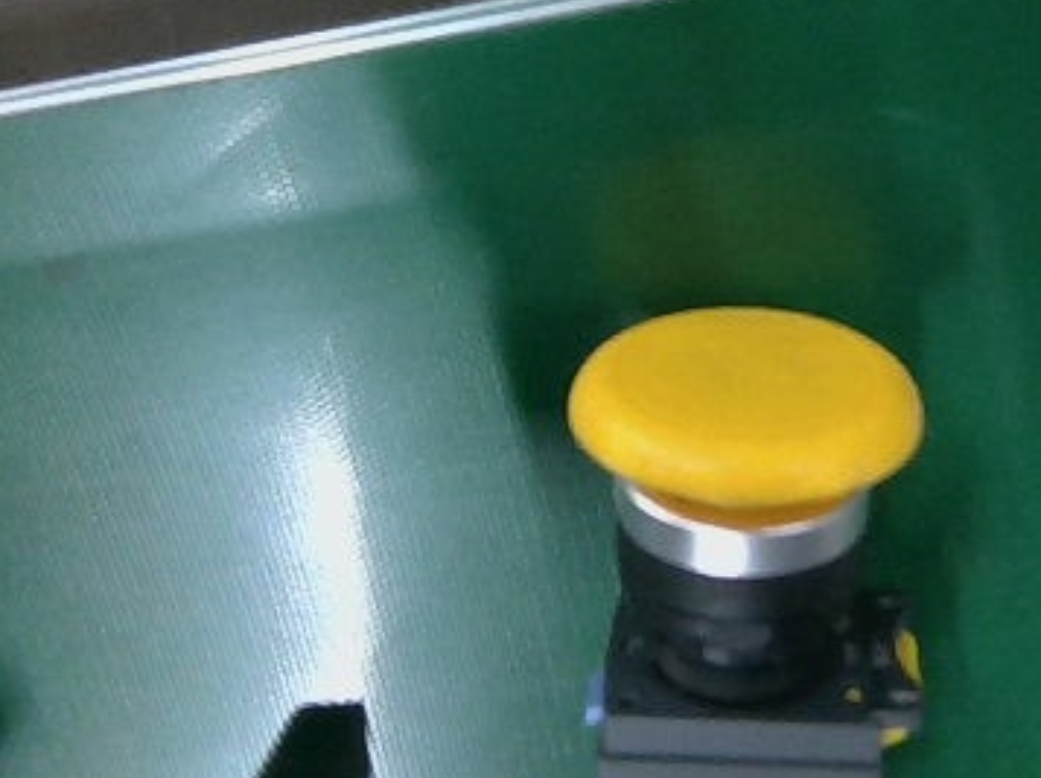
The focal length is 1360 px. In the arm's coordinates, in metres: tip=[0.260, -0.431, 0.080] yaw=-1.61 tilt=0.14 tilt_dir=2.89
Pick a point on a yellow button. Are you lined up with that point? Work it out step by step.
Yellow button: pixel (768, 412)
Spot straight below the gripper: (773, 724)
Gap right in the picture ≈ -0.001 m
Gap up in the picture ≈ 0.040 m
Picture right, in the arm's axes = (cos(yaw), sin(yaw)) = (cos(-1.61), sin(-1.61)) = (-0.039, -0.999)
Picture up, in the arm's axes = (-sin(yaw), cos(yaw)) = (0.999, -0.039)
Move = gap right × picture right + gap up × picture up = -0.001 × (-0.039, -0.999) + 0.040 × (0.999, -0.039) = (0.040, -0.001) m
New position = tip + move = (0.260, -0.431) + (0.040, -0.001) = (0.300, -0.432) m
Length of the move = √(0.040² + (-0.001)²) = 0.040 m
Lined up (within 0.02 m)? 0.040 ≥ 0.02, so no
